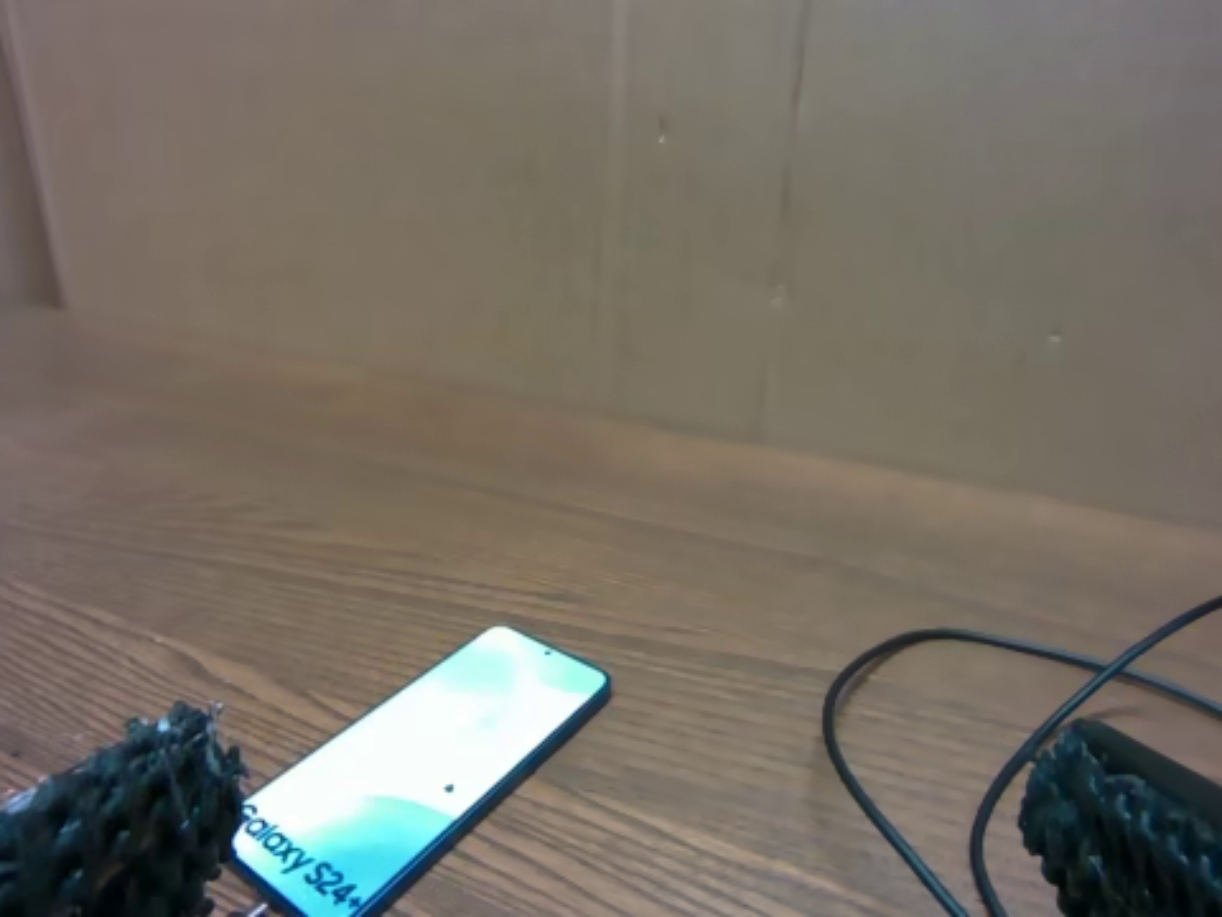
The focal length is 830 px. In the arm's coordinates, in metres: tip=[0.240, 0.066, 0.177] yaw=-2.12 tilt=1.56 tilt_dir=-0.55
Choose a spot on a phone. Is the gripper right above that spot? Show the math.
Phone: at (350, 824)
Going straight down, the gripper lands: below the picture
Gap right in the picture ≈ -0.105 m
Gap up in the picture ≈ 0.145 m
Picture right, in the arm's axes = (cos(yaw), sin(yaw)) = (cos(-2.12), sin(-2.12)) = (-0.522, -0.853)
Picture up, in the arm's axes = (-sin(yaw), cos(yaw)) = (0.853, -0.522)
Move = gap right × picture right + gap up × picture up = -0.105 × (-0.522, -0.853) + 0.145 × (0.853, -0.522) = (0.178, 0.014) m
New position = tip + move = (0.240, 0.066) + (0.178, 0.014) = (0.418, 0.080) m
Distance to move = √(0.178² + 0.014²) = 0.179 m
Lined up (within 0.02 m)? 0.179 ≥ 0.02, so no
